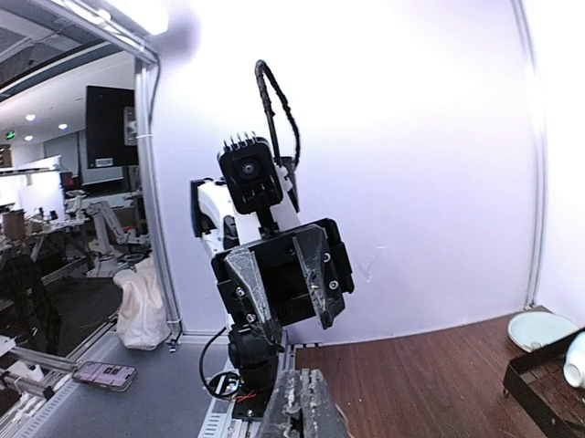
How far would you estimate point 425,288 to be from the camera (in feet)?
2.388

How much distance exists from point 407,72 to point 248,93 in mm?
373

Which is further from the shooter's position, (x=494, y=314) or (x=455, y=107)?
(x=494, y=314)

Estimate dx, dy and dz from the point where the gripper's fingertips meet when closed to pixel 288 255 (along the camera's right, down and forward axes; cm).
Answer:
(-0.7, -2.7, 12.9)

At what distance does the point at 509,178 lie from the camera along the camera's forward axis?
67.8 centimetres

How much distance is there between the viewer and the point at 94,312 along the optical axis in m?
2.303

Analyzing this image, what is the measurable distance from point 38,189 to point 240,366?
4.026 m

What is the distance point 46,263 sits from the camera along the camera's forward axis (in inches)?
113.76

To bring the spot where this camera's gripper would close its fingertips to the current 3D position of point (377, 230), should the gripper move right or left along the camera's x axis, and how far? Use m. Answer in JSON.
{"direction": "right", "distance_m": 0.189}

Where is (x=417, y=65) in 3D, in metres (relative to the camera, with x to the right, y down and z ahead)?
(0.286, -0.358, 0.638)

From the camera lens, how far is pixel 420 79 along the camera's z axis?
2.112 feet

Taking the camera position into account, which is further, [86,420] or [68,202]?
[68,202]

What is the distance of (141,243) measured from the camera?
117.8cm

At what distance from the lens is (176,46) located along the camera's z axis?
0.638 metres

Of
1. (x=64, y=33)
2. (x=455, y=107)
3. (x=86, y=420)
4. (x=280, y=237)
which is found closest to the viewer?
(x=280, y=237)

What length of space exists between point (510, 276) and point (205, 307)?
0.839 m

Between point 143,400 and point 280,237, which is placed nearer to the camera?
point 280,237

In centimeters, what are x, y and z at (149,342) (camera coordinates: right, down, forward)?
(-35.7, 30.8, 65.5)

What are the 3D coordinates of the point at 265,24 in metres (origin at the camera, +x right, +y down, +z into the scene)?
(-0.072, -0.449, 0.628)

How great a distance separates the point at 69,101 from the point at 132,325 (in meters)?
4.312

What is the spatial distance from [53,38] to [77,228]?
2.333 metres

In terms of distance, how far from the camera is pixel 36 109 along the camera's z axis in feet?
10.486

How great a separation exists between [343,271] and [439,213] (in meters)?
0.553

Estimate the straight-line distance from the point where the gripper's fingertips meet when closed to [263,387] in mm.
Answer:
511

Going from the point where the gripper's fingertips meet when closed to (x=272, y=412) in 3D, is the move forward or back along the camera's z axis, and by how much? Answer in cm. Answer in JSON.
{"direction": "back", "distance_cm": 2.6}

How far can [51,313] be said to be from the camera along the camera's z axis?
1608mm

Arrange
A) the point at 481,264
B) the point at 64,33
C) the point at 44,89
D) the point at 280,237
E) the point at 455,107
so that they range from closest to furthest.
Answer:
1. the point at 280,237
2. the point at 455,107
3. the point at 481,264
4. the point at 64,33
5. the point at 44,89
